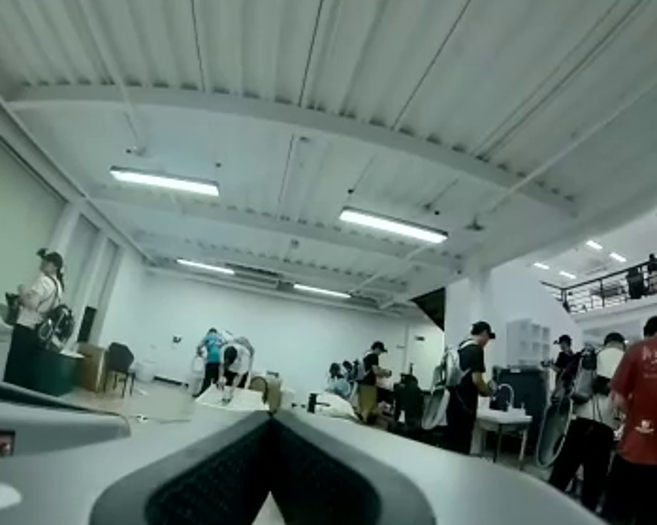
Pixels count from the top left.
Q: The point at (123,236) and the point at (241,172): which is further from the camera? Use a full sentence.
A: For the point at (123,236) versus the point at (241,172), the deeper object is the point at (123,236).
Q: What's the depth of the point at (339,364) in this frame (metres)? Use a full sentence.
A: The distance between the camera and the point at (339,364) comes out to 5.00 m.
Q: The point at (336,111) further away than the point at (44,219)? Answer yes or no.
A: No
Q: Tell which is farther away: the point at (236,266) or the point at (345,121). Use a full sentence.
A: Comparing the point at (236,266) with the point at (345,121), the object at greater depth is the point at (236,266).
